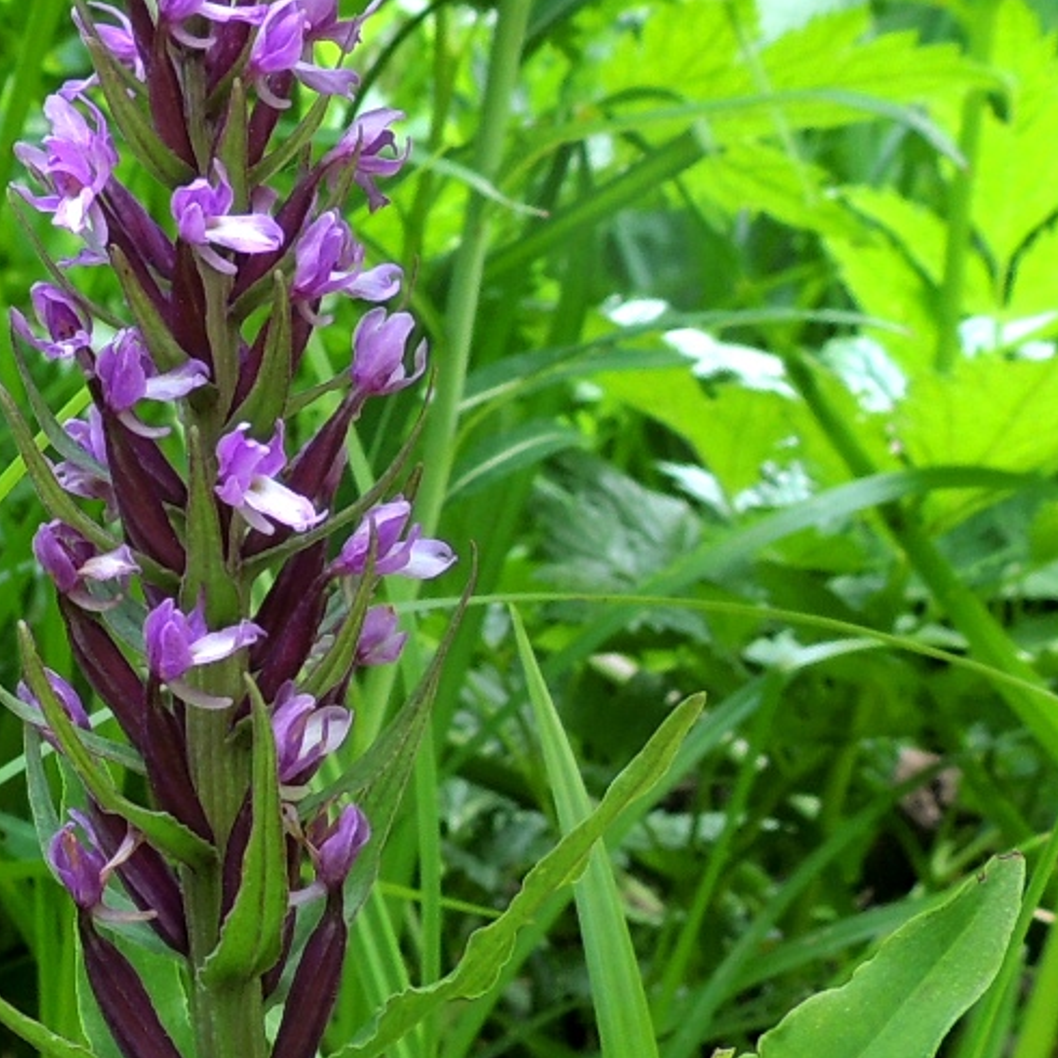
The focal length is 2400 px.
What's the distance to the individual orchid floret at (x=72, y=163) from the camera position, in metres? 0.204 m
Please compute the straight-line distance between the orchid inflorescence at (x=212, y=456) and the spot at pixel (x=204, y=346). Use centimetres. 1.2 cm
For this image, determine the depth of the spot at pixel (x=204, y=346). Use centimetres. 20.4 cm
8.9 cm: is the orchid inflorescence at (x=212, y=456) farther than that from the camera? yep
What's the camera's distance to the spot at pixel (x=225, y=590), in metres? 0.200 m
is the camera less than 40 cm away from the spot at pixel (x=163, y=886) yep
